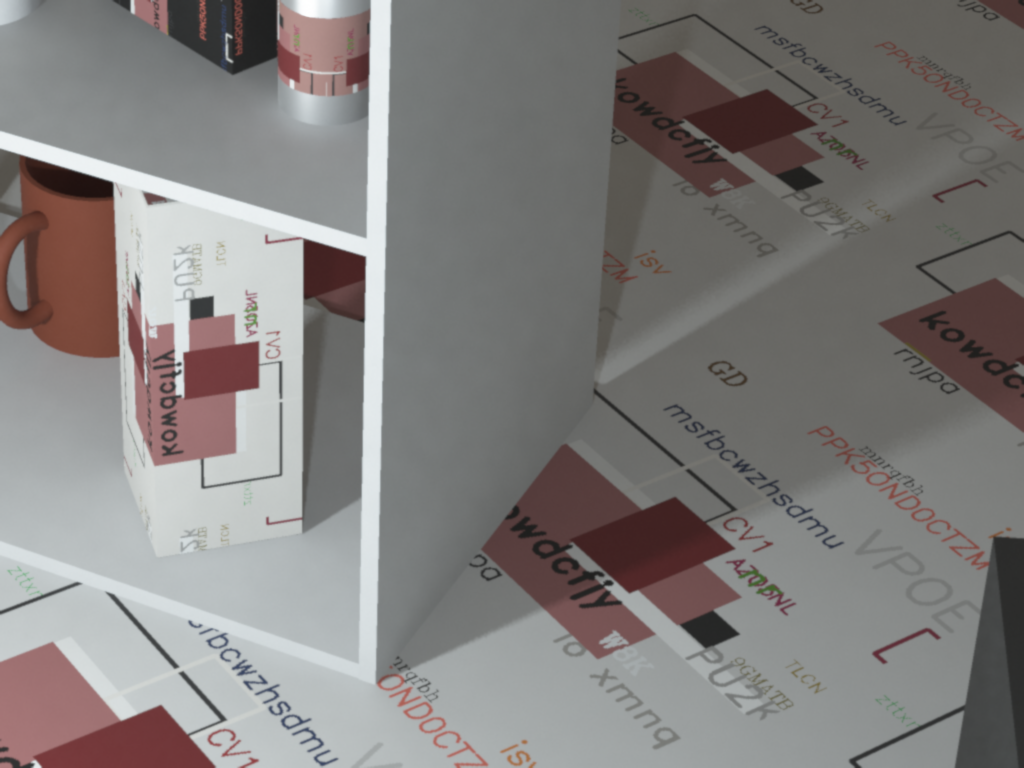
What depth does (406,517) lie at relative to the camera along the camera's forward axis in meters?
1.42

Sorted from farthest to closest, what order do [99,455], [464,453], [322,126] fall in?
[99,455] → [464,453] → [322,126]

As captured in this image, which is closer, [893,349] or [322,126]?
[322,126]

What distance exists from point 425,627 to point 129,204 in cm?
24.4

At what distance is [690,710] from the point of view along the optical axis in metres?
1.44

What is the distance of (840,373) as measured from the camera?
1664 mm

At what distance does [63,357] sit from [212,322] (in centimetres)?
22.4

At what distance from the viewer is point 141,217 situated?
4.591 feet

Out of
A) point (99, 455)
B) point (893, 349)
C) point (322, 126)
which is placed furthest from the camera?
point (893, 349)

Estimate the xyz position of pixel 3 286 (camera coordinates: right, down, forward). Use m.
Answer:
(-0.258, -0.049, 1.584)

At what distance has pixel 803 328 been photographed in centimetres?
169.8

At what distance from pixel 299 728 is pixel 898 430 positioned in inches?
15.16

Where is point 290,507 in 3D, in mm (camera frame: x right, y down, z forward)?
(-107, 60, 1507)

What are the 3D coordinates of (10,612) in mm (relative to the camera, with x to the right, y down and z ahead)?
(-237, 108, 1476)

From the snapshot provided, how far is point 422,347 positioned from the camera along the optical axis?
4.521ft

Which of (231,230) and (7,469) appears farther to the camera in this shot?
(7,469)

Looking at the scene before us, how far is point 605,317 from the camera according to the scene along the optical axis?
1698 millimetres

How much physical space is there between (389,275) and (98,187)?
387 millimetres

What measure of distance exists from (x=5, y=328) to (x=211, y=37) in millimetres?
300

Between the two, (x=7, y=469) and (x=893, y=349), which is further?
(x=893, y=349)

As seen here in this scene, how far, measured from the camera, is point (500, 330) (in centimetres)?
146.6

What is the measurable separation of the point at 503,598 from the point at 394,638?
0.07m

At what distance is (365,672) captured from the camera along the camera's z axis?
1.44 m
